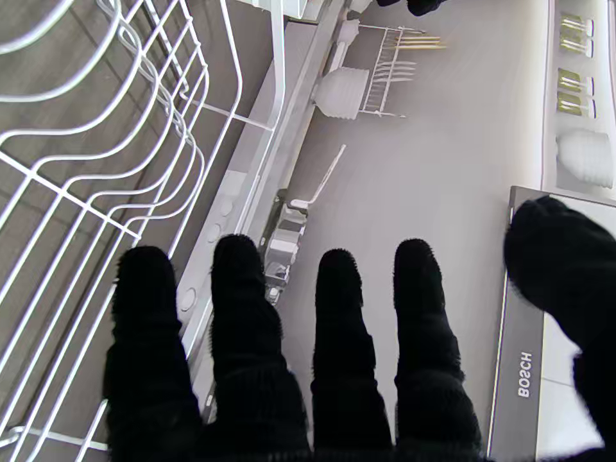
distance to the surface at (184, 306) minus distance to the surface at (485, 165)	-3.3 in.
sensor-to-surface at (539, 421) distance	14.7 in.
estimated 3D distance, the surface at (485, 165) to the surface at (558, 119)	6.1 in.
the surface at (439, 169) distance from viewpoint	19.5 in.
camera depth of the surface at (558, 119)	20.5 in.
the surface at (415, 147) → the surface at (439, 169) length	1.9 in.
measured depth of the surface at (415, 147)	20.1 in.
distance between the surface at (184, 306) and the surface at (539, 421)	16.4 in.
